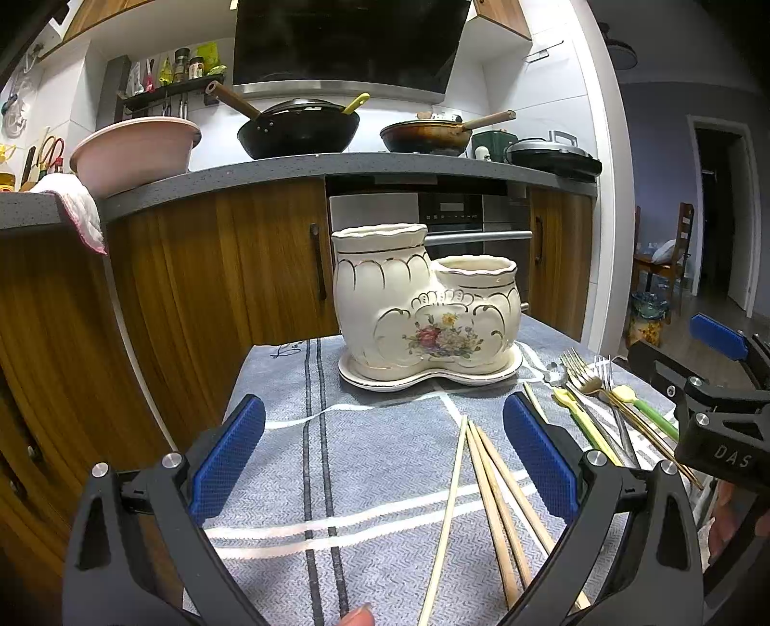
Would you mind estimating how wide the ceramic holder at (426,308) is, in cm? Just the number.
16
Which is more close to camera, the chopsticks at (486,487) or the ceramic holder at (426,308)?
chopsticks
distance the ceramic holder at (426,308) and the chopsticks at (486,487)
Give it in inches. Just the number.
6
